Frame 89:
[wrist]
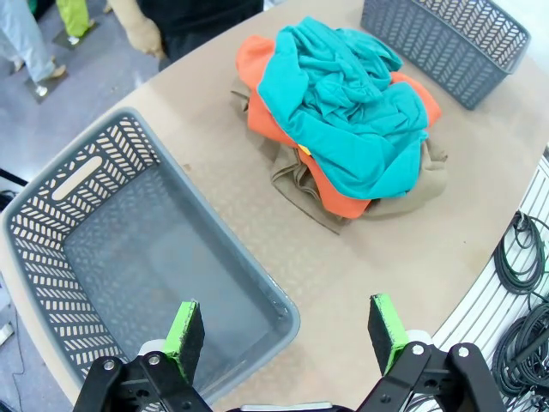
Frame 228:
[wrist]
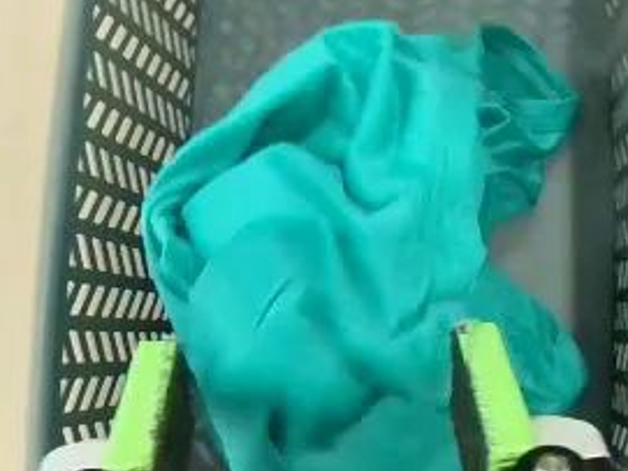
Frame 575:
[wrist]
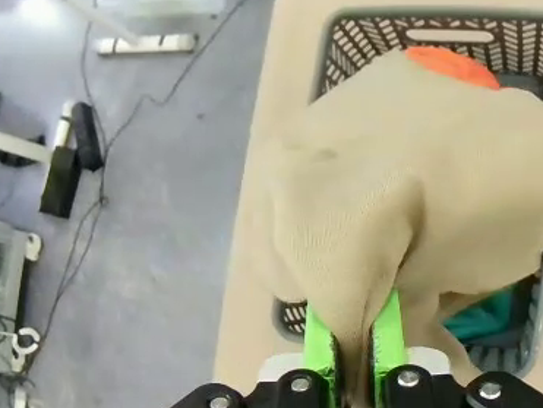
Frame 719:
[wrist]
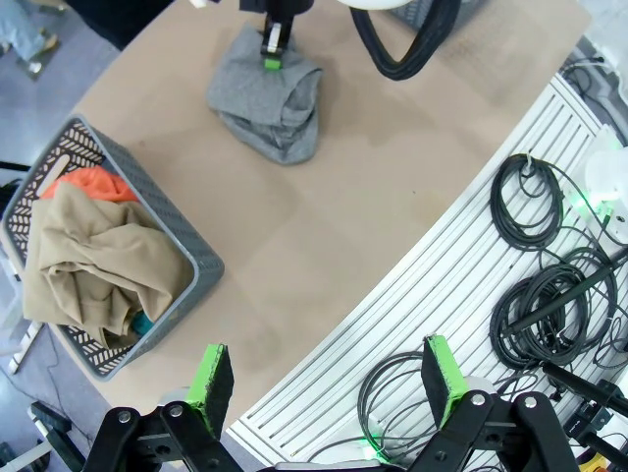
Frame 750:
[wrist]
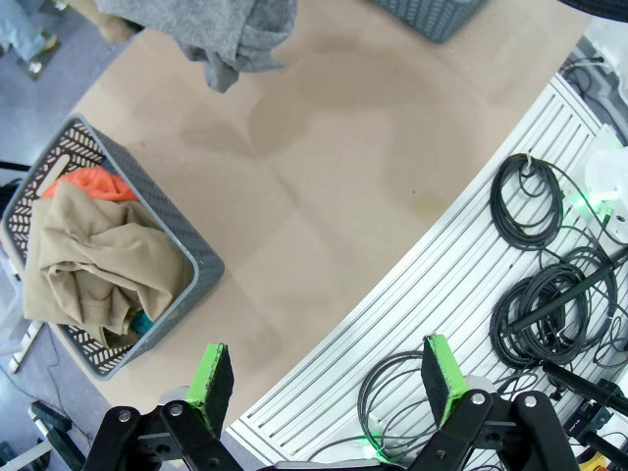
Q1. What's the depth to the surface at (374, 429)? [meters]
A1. roughly 0.597m

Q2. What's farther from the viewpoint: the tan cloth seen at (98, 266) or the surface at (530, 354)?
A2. the surface at (530, 354)

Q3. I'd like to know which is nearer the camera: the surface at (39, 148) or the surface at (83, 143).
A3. the surface at (83, 143)

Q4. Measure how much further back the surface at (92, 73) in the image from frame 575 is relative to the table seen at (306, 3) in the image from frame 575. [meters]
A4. roughly 1.436m

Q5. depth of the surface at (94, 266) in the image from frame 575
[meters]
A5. roughly 1.889m

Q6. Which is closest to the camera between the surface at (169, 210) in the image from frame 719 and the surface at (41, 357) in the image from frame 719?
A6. the surface at (169, 210) in the image from frame 719

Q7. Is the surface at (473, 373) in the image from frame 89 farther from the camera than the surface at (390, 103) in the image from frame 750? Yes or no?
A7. no

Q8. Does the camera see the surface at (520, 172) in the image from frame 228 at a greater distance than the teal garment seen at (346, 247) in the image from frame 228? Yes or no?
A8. yes

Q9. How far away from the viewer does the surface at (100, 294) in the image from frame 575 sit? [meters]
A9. roughly 1.859m

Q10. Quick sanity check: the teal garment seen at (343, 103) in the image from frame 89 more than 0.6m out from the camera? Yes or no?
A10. no

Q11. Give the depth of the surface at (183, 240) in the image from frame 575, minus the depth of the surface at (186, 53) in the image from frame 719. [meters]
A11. 1.208m

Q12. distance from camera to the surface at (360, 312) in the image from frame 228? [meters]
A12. roughly 0.284m

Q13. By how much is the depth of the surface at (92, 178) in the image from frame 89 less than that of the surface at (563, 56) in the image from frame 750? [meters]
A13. 0.120m

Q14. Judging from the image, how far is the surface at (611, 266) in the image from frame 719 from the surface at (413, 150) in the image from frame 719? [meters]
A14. roughly 0.514m

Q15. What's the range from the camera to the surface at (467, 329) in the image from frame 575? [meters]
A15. roughly 0.467m

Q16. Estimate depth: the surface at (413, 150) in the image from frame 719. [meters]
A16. roughly 0.484m

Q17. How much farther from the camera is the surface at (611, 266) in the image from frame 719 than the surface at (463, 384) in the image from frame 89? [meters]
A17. 0.480m

